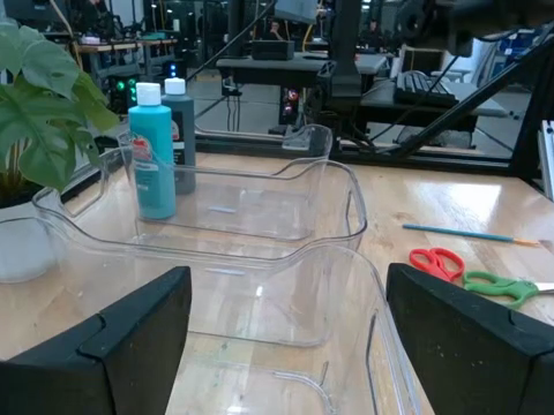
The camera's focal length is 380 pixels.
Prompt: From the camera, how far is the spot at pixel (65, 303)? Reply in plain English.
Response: That's 32.6 cm.

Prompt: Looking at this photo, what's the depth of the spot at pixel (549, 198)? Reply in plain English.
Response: It's roughly 63.3 cm from the lens.

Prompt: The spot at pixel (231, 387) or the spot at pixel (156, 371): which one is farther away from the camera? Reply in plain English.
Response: The spot at pixel (231, 387) is the farther one.

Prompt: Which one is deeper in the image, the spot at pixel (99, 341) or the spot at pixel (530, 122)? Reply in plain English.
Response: Farther: the spot at pixel (530, 122)

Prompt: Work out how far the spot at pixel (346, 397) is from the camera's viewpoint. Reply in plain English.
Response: 26.6 cm from the camera.

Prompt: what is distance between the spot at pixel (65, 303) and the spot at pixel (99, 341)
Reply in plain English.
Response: That's roughly 31.8 cm.

